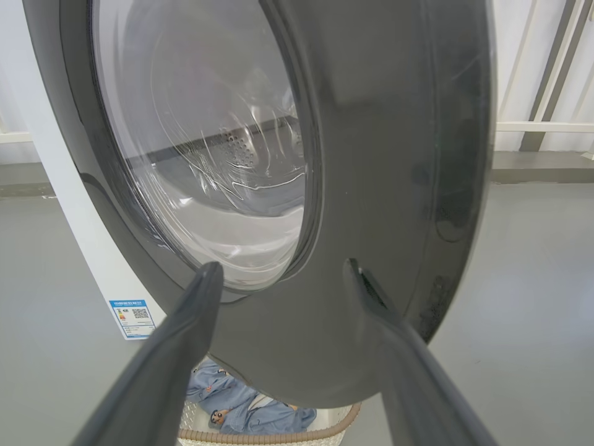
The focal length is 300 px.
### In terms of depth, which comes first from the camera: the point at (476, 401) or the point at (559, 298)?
point at (476, 401)

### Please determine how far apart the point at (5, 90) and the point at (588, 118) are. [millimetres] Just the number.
2380

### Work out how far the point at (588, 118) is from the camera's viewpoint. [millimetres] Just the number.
1304

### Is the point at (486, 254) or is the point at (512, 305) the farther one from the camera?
point at (486, 254)

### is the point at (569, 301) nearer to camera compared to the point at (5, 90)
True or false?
True.

